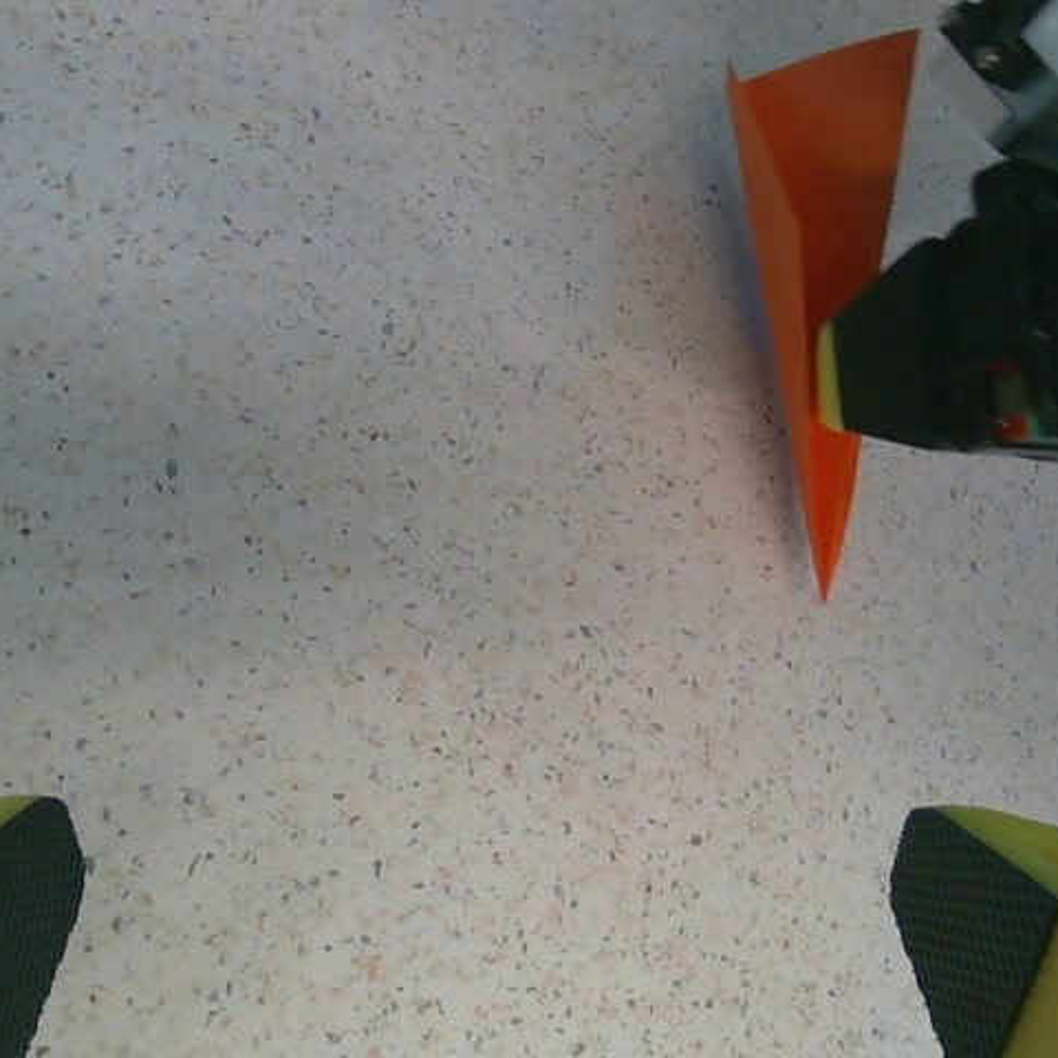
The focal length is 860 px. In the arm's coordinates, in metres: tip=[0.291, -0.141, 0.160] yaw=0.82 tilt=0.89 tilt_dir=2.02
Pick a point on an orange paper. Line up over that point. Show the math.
Orange paper: pixel (818, 122)
Going straight down, the gripper lands at: (257, 833)
Error right in the picture ≈ 0.183 m
Error up in the picture ≈ 0.261 m
Picture right, in the arm's axes = (cos(yaw), sin(yaw)) = (cos(0.82), sin(0.82)) = (0.682, 0.731)
Picture up, in the arm's axes = (-sin(yaw), cos(yaw)) = (-0.731, 0.682)
Move = error right * picture right + error up * picture up = 0.183 * (0.682, 0.731) + 0.261 * (-0.731, 0.682) = (-0.066, 0.312) m
Goal = tip + move = (0.291, -0.141) + (-0.066, 0.312) = (0.225, 0.171) m
Distance to move = sqrt((-0.066)^2 + 0.312^2) = 0.319 m
Lined up before the move (within 0.02 m)? 0.319 >= 0.02, so no
